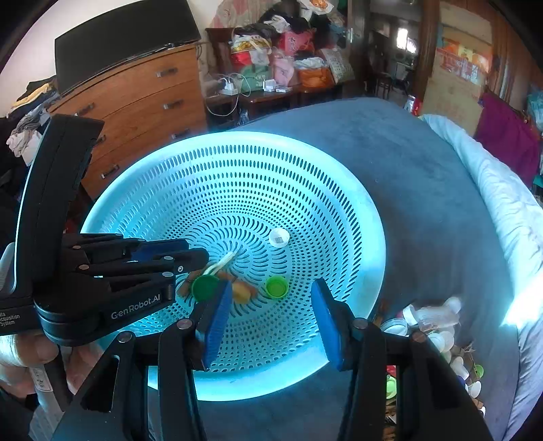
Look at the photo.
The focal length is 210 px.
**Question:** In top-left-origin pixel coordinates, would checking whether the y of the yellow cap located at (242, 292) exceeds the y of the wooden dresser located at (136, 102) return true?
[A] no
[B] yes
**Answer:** B

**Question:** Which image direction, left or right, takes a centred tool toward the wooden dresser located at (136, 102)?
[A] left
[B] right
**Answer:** A

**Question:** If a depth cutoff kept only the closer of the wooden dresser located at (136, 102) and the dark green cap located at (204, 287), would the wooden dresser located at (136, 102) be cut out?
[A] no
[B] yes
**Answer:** B

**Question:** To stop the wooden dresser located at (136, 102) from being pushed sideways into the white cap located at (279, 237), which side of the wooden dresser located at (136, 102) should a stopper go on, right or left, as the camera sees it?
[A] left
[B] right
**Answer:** B

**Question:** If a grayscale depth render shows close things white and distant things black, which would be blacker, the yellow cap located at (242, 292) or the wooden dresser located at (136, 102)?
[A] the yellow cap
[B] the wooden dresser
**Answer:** B

